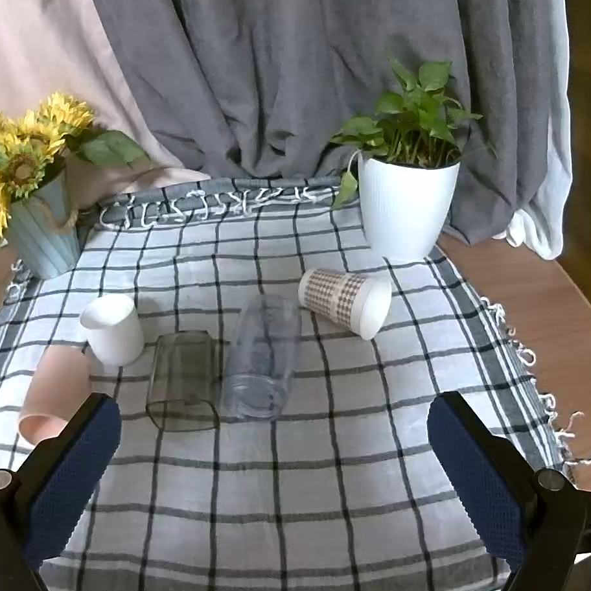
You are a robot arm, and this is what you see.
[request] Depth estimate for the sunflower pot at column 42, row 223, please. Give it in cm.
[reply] 52 cm.
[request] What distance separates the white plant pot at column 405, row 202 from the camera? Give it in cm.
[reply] 48 cm.
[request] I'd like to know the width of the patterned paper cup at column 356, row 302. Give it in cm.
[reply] 6 cm.
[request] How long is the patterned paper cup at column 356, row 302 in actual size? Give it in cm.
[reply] 11 cm.
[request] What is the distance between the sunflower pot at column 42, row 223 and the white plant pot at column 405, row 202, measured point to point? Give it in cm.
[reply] 51 cm.
